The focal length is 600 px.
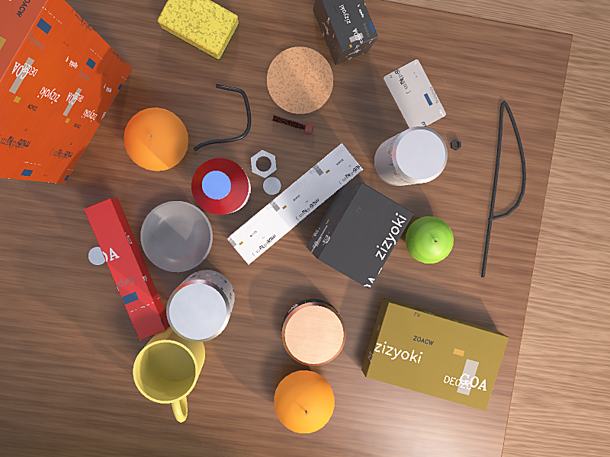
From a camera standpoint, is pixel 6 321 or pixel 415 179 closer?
pixel 415 179

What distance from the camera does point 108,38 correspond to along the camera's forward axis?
784 millimetres

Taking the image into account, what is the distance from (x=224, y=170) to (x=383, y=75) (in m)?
0.28

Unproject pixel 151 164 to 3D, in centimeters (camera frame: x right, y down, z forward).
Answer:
(-18.9, -7.8, 73.8)

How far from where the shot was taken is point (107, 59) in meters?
0.69

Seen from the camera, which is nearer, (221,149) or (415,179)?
(415,179)

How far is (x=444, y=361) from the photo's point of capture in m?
0.79

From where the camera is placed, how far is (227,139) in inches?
31.30

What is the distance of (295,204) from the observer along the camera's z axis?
2.530 ft

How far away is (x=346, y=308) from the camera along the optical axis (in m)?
0.82

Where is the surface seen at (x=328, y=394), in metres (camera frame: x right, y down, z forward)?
(0.030, 0.212, 0.765)

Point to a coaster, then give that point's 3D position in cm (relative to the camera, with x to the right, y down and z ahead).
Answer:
(300, 80), at (-0.7, -19.8, 79.8)

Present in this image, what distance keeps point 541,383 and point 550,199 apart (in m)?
0.49

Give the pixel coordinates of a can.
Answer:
(411, 157)

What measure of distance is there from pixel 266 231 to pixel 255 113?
16.2 cm

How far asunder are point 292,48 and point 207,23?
0.12m

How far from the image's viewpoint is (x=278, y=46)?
2.620 ft

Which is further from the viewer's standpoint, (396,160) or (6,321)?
(6,321)

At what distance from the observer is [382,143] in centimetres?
80.2
